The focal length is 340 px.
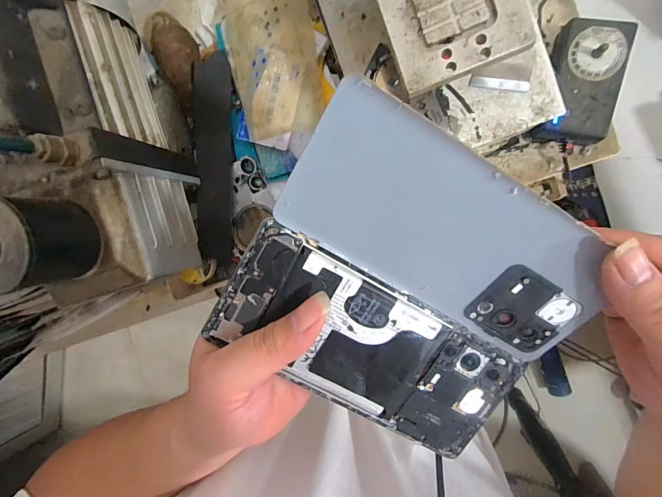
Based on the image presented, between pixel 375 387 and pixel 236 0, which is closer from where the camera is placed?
pixel 375 387

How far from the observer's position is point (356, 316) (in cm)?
17.9

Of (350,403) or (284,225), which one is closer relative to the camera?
(284,225)

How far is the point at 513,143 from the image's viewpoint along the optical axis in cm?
31.7

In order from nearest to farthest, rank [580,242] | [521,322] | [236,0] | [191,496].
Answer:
[580,242], [521,322], [191,496], [236,0]

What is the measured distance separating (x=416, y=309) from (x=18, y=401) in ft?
6.174

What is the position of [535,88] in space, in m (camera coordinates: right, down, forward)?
(0.143, -0.112, 0.241)

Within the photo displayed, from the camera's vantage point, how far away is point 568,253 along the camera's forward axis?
15.8 cm

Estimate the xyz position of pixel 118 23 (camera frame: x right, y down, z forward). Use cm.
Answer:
(-17.7, -18.7, 28.7)

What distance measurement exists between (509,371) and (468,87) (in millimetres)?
193

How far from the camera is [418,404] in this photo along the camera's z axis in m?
0.194

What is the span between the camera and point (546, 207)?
14.7 cm

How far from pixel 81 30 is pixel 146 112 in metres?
0.067

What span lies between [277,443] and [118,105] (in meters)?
0.294

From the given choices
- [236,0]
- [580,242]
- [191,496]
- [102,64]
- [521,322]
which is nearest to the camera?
[580,242]

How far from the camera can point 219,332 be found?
0.585 feet

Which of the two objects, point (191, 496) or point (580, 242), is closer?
point (580, 242)

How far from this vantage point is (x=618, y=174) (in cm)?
72.5

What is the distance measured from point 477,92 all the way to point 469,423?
0.220 metres

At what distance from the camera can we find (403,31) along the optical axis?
0.673 ft

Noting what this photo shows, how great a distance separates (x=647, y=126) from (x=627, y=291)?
782mm

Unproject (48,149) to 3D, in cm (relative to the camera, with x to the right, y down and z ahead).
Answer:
(-17.0, -5.9, 20.7)

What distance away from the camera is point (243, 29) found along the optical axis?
1.068 ft
